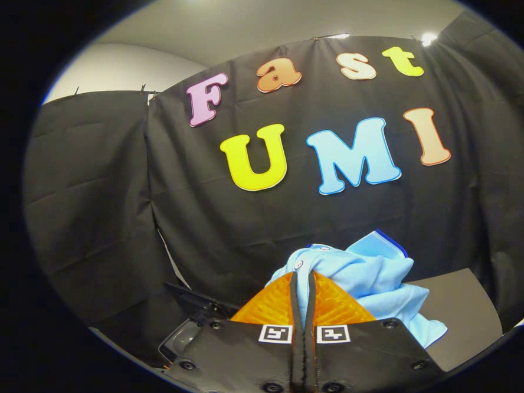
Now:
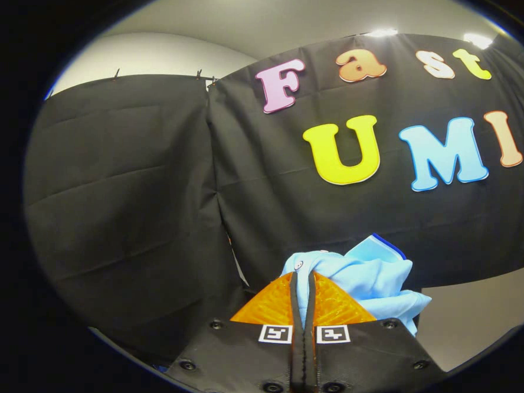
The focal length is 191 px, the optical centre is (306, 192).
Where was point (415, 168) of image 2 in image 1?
[322, 172]
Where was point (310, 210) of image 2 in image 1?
[226, 215]
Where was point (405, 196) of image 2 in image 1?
[314, 200]
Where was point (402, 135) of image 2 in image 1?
[309, 141]
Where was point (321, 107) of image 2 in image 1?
[237, 118]
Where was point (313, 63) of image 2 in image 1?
[236, 76]
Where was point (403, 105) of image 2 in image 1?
[313, 111]
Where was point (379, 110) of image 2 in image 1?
[290, 118]
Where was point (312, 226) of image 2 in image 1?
[230, 230]
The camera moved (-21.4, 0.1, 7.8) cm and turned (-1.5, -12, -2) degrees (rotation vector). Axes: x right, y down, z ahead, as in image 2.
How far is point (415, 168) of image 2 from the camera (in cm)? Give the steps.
Same point in image 1: (322, 172)
Lens distortion: too large to triangulate
Depth ≈ 68.2 cm
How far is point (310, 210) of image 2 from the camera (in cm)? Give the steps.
Same point in image 1: (226, 215)
Lens distortion: too large to triangulate
Depth ≈ 80.3 cm
